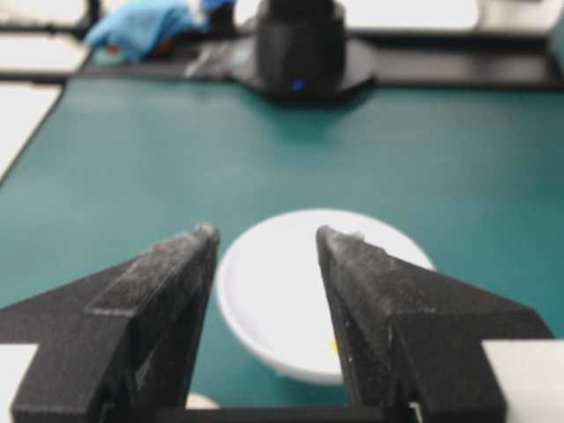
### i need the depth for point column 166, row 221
Estimated at 21.6 in.

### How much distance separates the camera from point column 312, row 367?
I'd estimate 13.3 in.

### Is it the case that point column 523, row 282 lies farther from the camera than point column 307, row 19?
No

